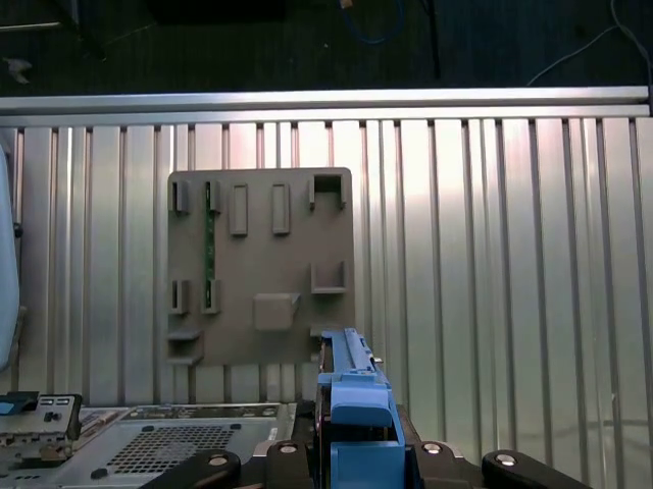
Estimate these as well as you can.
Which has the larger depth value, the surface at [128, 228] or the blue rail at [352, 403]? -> The surface at [128, 228].
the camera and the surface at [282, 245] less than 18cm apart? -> No.
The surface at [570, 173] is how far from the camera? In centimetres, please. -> 46.7cm.
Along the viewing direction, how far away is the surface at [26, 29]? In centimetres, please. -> 113.3cm.
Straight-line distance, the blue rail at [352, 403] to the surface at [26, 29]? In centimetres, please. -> 148.9cm.
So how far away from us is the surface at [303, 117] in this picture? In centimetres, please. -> 46.4cm.
